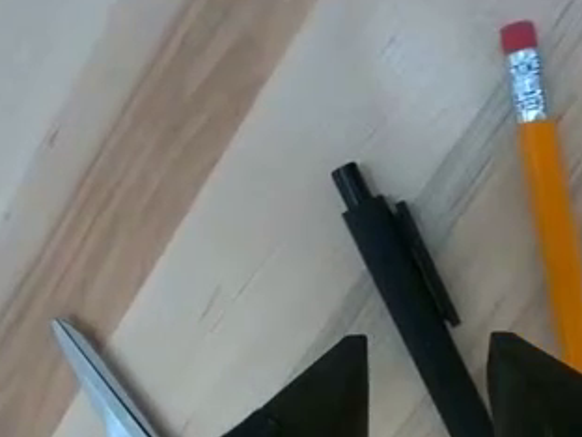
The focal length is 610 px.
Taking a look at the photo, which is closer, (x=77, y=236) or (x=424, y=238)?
(x=424, y=238)

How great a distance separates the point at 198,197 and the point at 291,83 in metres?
0.034

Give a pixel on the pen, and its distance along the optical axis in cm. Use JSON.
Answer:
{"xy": [413, 296], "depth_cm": 12.7}

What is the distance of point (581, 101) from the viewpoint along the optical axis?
0.115 m

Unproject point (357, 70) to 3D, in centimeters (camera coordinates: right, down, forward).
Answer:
(1.5, -3.2, 13.1)

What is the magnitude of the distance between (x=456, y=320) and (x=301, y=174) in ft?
0.154

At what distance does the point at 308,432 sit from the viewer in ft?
0.224

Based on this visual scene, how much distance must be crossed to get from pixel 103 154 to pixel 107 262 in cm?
2.6

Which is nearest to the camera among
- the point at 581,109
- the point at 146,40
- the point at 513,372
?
the point at 513,372

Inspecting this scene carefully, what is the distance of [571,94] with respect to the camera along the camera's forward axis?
116 mm

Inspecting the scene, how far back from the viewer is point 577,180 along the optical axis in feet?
0.382

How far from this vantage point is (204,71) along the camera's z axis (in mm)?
144

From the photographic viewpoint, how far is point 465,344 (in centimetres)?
12.7

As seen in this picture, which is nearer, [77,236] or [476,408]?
[476,408]

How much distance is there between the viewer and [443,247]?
0.417 feet

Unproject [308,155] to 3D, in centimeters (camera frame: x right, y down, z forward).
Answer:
(0.4, -1.4, 13.6)

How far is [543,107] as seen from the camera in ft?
0.372

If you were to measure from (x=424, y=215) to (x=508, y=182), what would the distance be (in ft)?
0.062
